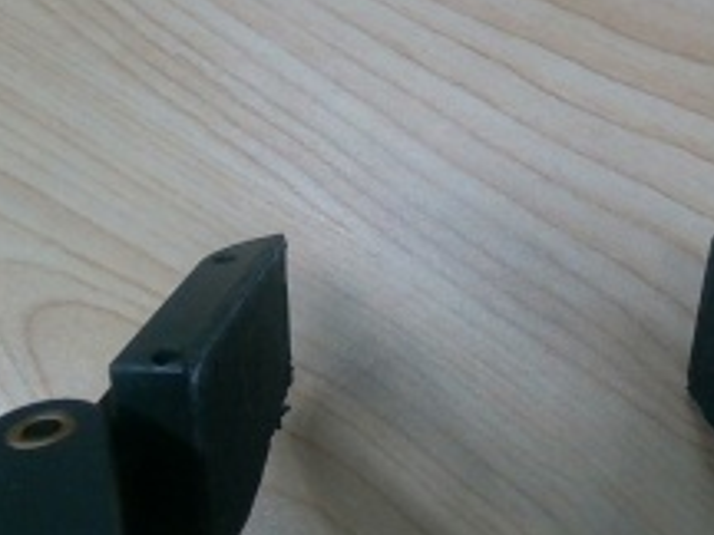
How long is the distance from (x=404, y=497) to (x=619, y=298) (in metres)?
0.046

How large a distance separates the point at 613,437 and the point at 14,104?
13.8 centimetres

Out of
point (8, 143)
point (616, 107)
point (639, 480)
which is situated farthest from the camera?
point (8, 143)

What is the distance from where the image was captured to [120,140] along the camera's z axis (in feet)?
0.489

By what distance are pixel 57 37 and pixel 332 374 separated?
4.28 inches

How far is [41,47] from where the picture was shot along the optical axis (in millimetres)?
168

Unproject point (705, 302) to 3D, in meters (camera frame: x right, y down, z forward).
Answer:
(0.043, 0.004, 0.085)

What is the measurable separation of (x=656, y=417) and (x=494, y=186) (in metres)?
0.048

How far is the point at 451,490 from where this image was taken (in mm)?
103

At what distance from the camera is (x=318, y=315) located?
0.397 feet

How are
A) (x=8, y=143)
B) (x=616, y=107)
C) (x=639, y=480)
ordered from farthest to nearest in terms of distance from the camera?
(x=8, y=143) → (x=616, y=107) → (x=639, y=480)

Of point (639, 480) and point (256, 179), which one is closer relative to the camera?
point (639, 480)

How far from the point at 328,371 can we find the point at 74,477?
0.186 ft

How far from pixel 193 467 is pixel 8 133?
0.113m

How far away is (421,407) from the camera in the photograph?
0.110 metres

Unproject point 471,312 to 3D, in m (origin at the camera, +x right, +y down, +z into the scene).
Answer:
(0.019, 0.007, 0.116)

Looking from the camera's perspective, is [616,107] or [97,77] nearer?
[616,107]

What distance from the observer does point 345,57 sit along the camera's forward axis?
0.492ft

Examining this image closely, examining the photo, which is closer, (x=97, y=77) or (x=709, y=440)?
(x=709, y=440)

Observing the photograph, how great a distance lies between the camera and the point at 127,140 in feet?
0.488

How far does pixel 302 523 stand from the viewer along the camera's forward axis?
0.105 m

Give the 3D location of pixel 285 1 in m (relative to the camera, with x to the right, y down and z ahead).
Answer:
(-0.015, -0.060, 0.162)

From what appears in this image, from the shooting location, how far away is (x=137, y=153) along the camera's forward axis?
14.6 cm
